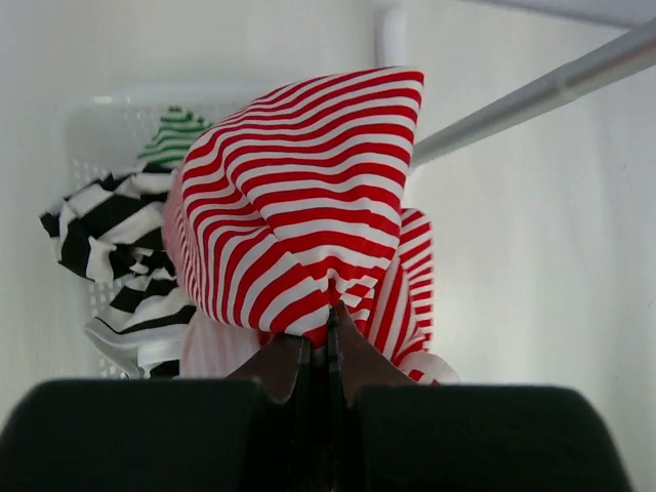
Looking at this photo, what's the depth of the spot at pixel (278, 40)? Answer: 18.2 in
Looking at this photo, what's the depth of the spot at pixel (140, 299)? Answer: 12.6 in
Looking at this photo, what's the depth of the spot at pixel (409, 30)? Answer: 19.9 in
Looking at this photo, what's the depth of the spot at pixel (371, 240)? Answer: 5.5 in
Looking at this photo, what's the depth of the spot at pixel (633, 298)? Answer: 23.3 in
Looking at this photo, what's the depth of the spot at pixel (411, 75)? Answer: 7.0 in
